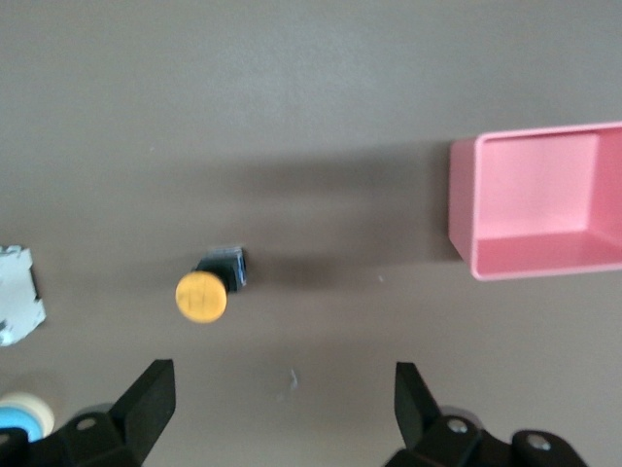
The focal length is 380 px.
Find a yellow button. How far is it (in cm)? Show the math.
Position in the image: (201, 292)
Edge pixels: (201, 271), (201, 322)
Size in the image = 322 - 271 = 51 px
Physical size ~ 4.0 cm
Distance = focal length * physical size / size in the image = 380 * 4.0 / 51 = 29.8 cm
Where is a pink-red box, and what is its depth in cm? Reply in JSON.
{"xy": [536, 194], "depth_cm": 33.8}
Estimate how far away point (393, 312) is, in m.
0.371
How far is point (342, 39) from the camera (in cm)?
30.1
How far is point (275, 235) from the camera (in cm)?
34.7
